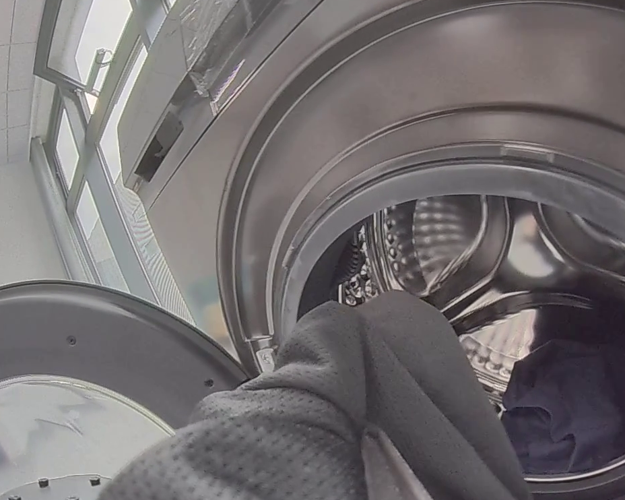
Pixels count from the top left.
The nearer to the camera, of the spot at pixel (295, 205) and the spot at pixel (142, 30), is the spot at pixel (295, 205).
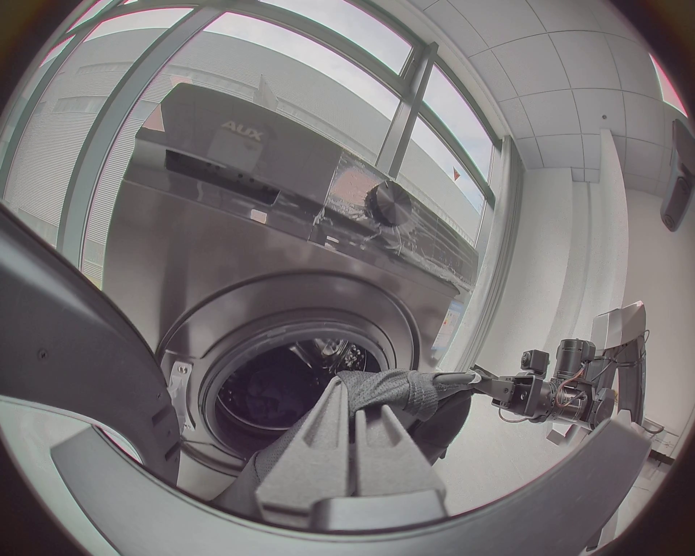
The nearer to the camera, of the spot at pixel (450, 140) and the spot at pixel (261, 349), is the spot at pixel (261, 349).
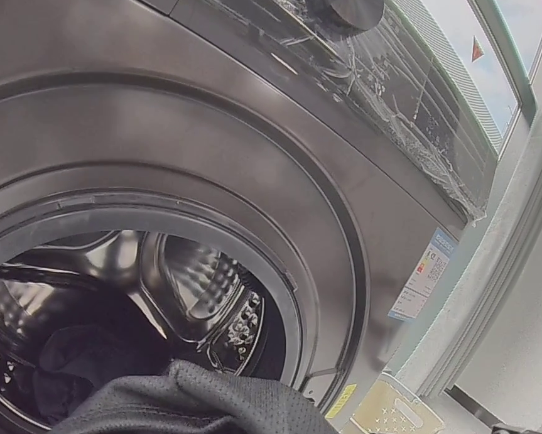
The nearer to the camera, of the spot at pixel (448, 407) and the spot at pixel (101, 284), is the spot at pixel (101, 284).
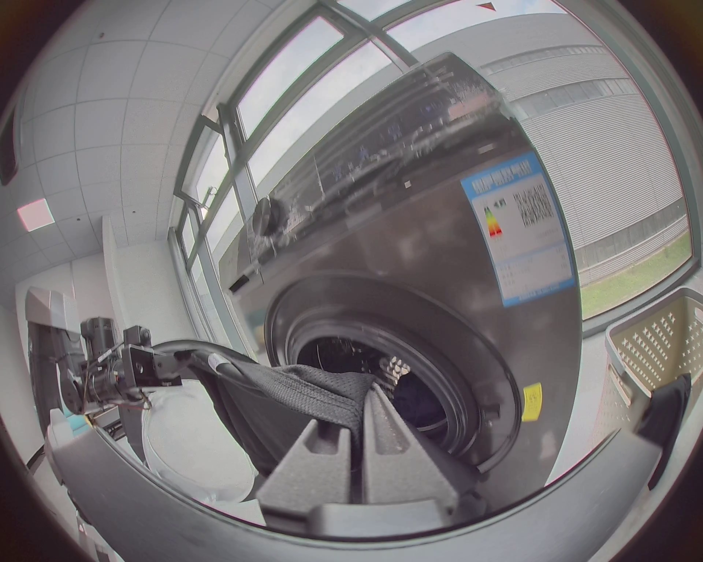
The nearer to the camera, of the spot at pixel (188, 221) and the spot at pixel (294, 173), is the spot at pixel (294, 173).
